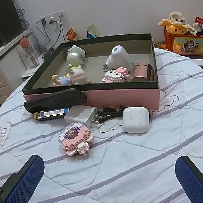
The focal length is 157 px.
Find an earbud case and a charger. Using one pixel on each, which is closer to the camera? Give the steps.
Earbud case: at (135, 120), depth ≈ 24.0 cm
Charger: at (79, 115), depth ≈ 27.0 cm
Depths: 24.0 < 27.0
Closer to the camera: earbud case
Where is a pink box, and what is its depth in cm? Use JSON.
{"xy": [111, 95], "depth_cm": 26.6}
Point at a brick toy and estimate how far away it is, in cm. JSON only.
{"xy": [76, 138], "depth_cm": 23.3}
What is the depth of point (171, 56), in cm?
38.3
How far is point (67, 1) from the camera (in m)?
0.97
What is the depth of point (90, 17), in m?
1.07
